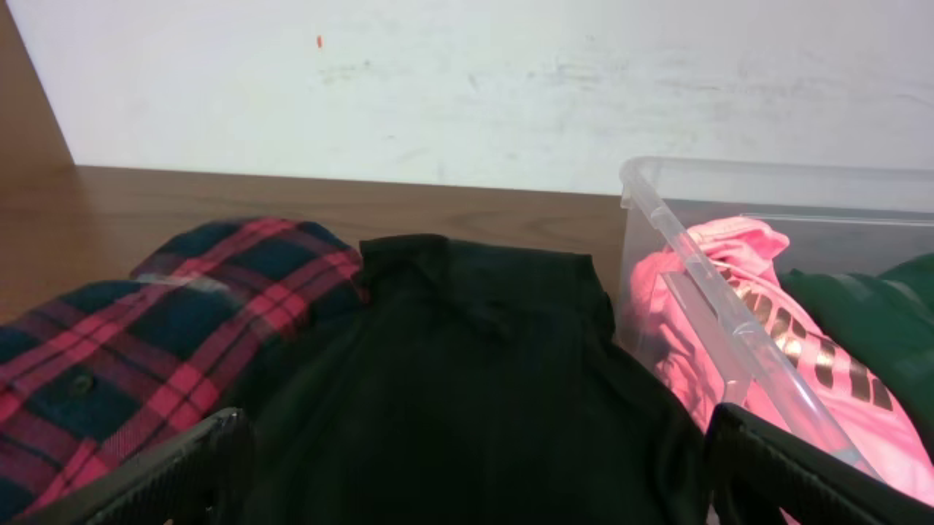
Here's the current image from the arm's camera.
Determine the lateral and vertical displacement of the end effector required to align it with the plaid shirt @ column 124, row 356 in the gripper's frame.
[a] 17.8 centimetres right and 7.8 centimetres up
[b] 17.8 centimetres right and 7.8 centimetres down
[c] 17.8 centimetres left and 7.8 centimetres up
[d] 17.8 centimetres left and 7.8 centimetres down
d
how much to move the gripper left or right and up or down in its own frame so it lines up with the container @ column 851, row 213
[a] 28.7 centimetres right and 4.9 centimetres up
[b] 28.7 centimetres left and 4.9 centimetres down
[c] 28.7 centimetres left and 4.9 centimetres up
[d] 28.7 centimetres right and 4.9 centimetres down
d
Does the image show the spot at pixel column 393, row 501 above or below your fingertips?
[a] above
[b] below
b
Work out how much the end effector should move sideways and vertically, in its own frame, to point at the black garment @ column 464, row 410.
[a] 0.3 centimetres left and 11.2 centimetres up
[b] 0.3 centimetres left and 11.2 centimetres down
b
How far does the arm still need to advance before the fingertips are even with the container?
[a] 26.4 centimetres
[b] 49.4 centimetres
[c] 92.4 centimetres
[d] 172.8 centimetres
a
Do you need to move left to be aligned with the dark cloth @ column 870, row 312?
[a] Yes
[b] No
b
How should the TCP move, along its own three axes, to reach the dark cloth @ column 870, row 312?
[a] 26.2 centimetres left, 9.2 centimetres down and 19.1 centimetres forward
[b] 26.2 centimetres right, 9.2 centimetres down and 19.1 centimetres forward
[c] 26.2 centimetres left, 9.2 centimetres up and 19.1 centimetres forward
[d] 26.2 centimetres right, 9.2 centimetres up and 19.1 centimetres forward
b
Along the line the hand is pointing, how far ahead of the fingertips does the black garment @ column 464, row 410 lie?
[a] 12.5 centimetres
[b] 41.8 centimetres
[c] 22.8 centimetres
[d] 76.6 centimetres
a
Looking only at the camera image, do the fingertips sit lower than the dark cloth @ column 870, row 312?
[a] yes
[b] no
a
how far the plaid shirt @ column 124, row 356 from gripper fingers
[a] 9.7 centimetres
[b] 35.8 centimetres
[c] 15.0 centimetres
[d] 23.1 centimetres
d
